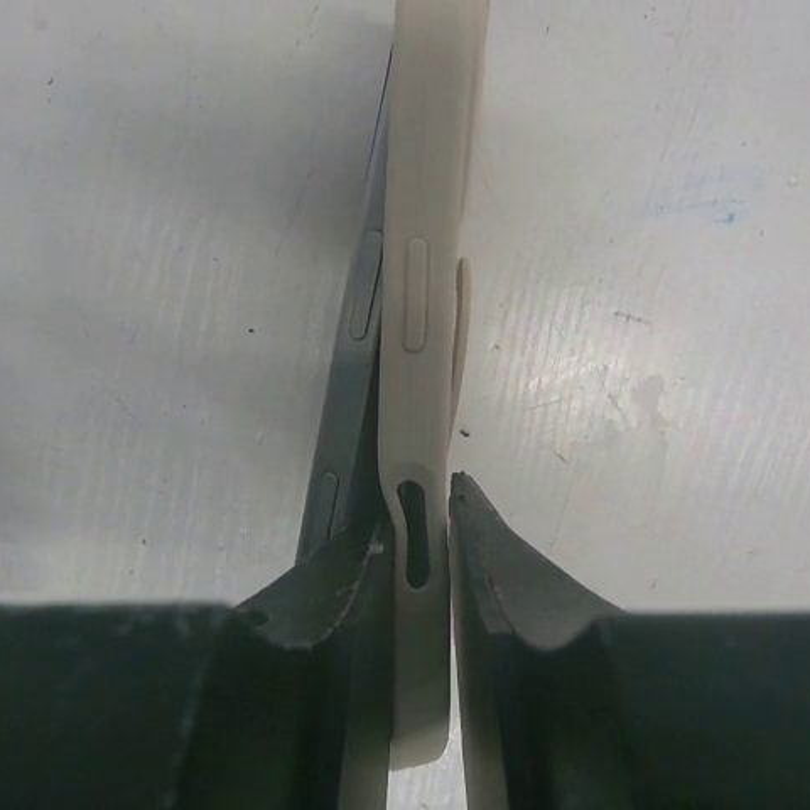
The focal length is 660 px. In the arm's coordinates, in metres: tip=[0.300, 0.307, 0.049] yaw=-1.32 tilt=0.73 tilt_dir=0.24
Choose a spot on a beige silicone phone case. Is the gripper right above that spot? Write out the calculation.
Beige silicone phone case: pixel (437, 51)
Going straight down, the gripper lands at: (424, 491)
Error right in the image ≈ 0.002 m
Error up in the image ≈ 0.081 m
Image right, in the arm's axes = (cos(yaw), sin(yaw)) = (cos(-1.32), sin(-1.32)) = (0.248, -0.969)
Image up, in the arm's axes = (-sin(yaw), cos(yaw)) = (0.969, 0.248)
Move = error right × image right + error up × image up = 0.002 × (0.248, -0.969) + 0.081 × (0.969, 0.248) = (0.079, 0.018) m
New position = tip + move = (0.300, 0.307) + (0.079, 0.018) = (0.379, 0.325) m
Distance to move = √(0.079² + 0.018²) = 0.081 m
Lined up (within 0.02 m)? 0.081 ≥ 0.02, so no
